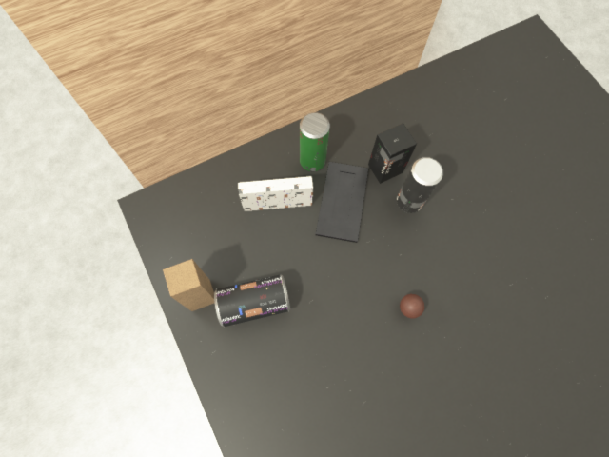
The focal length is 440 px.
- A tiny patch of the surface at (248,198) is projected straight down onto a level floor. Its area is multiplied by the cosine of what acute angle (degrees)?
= 90
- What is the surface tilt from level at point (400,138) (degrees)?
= 0
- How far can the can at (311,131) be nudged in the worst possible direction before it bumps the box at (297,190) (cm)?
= 5.0
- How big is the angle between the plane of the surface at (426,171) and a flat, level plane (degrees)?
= 0
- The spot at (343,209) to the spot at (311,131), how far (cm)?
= 17.2
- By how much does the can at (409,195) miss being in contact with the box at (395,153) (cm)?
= 3.3
